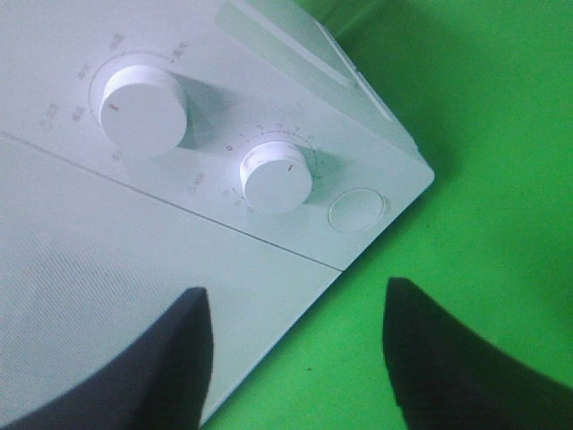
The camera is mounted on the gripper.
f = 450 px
**Question:** which of pixel <169, 304> and pixel <36, 123> does the camera see from farther away
**Answer:** pixel <36, 123>

**Question:** From where this photo was taken, how far away is the round button @ <355, 210>? In centimeters, please.
**Answer:** 26.6 centimeters

**Question:** Which one's further back, pixel <91, 346> or pixel <4, 107>?
**Answer:** pixel <91, 346>

**Question:** Pixel <91, 346> is how far from the round button @ <355, 210>? In centimeters, please.
**Answer:** 18.6 centimeters

**Question:** Along the viewing direction, how far away is pixel <238, 75>? In centimeters, please.
**Answer:** 20.6 centimeters

**Question:** For this image, is pixel <465, 155> less than 40 centimeters away from the camera? True or false?
**Answer:** true

**Question:** Check whether the distance from the camera to pixel <36, 62> is below 8 centimeters. True or false?
**Answer:** false

